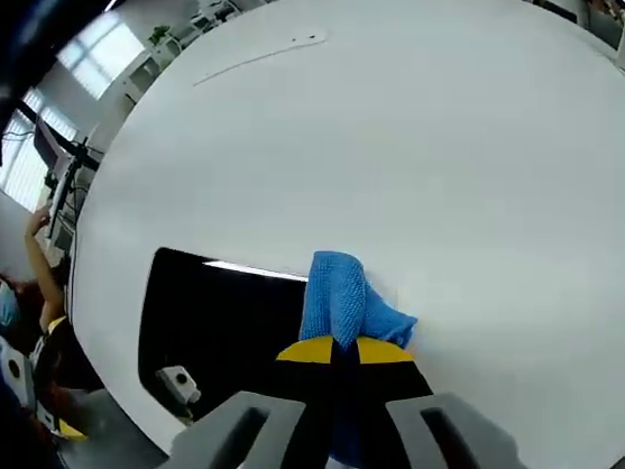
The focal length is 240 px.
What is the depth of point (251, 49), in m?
0.341
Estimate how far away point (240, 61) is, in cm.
32.8
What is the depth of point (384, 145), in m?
0.175
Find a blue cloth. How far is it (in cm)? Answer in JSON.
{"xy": [345, 309], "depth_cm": 10.6}
